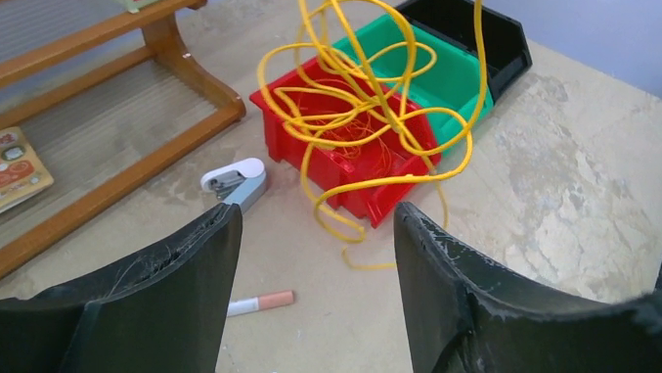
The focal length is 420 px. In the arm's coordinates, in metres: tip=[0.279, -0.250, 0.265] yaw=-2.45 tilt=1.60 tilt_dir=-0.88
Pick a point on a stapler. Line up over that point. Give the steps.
Stapler: pixel (238, 181)
Spot straight below the gripper: below the picture
Gap right in the picture ≈ -0.084 m
Gap up in the picture ≈ 0.188 m
Picture right, in the arm's axes = (cos(yaw), sin(yaw)) = (cos(-2.45), sin(-2.45)) = (-0.770, -0.638)
Picture up, in the arm's axes = (-sin(yaw), cos(yaw)) = (0.638, -0.770)
Move = gap right * picture right + gap up * picture up = -0.084 * (-0.770, -0.638) + 0.188 * (0.638, -0.770) = (0.185, -0.091) m
New position = tip + move = (0.279, -0.250) + (0.185, -0.091) = (0.464, -0.341) m
Distance to move = sqrt(0.185^2 + (-0.091)^2) = 0.206 m
Lined up already (within 0.02 m)? 0.206 >= 0.02, so no
